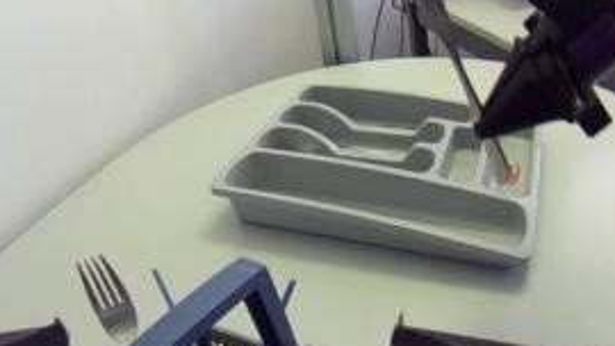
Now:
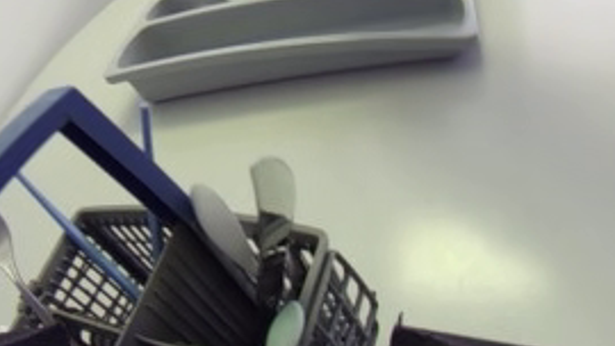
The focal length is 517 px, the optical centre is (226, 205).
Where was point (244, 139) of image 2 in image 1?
[315, 285]
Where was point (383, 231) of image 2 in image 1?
out of view
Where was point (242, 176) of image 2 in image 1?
[309, 317]
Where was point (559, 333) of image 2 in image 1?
out of view
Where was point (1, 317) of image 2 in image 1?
out of view
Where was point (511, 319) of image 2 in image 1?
out of view
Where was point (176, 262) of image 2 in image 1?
out of view
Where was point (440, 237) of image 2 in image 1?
out of view
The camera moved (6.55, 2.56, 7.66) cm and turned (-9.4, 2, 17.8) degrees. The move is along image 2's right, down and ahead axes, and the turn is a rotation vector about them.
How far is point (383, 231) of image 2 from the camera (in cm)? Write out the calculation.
Match in image 1: out of view, so can't triangulate
Depth ≈ 32.6 cm
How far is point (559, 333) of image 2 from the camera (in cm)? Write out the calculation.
Match in image 1: out of view, so can't triangulate
Depth ≈ 23.3 cm
